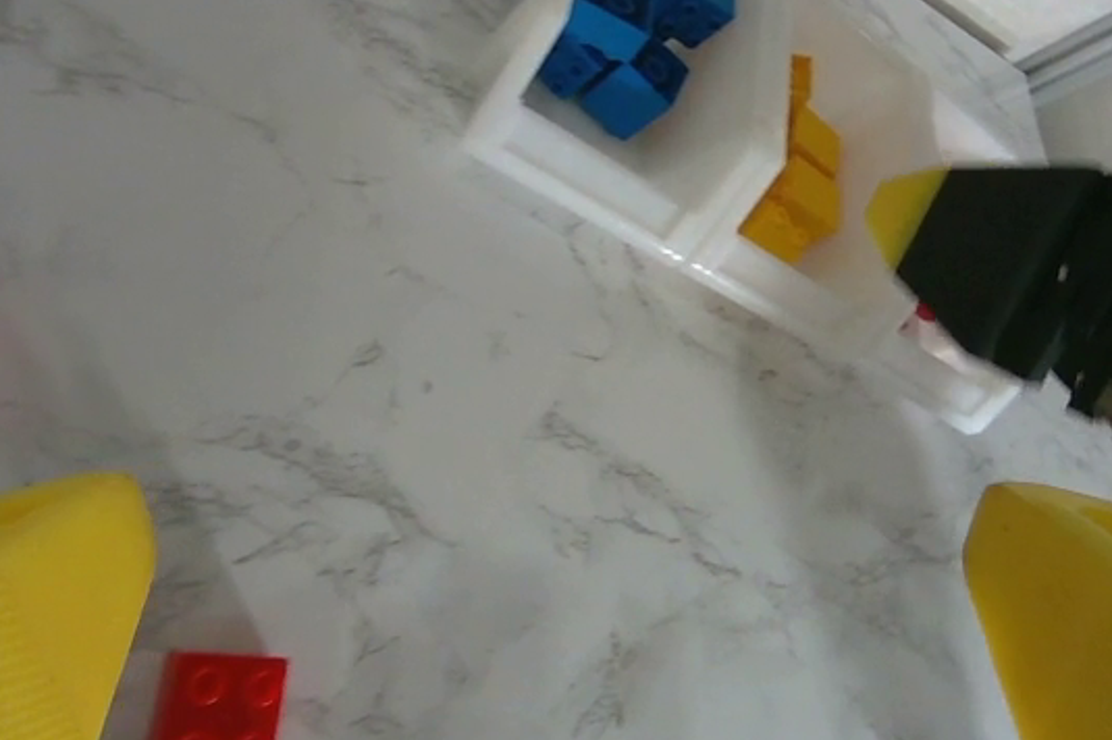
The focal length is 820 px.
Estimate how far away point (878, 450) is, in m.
0.469
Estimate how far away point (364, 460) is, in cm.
29.4
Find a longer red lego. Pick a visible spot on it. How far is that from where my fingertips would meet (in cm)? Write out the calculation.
Where the fingertips would meet: at (558, 520), depth ≈ 9.5 cm
Longer red lego: at (217, 705), depth ≈ 22.4 cm
Forward = object depth - fingertip depth = 22.4 - 9.5 = 12.9 cm
Right of the fingertips ≈ -9.4 cm
Down from the fingertips ≈ 9.2 cm
Total distance = √(forward² + right² + down²) = √(12.9² + (-9.4)² + 9.2²) = 18.4 cm
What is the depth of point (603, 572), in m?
0.336
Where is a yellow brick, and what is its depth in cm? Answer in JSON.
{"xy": [813, 140], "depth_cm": 46.9}
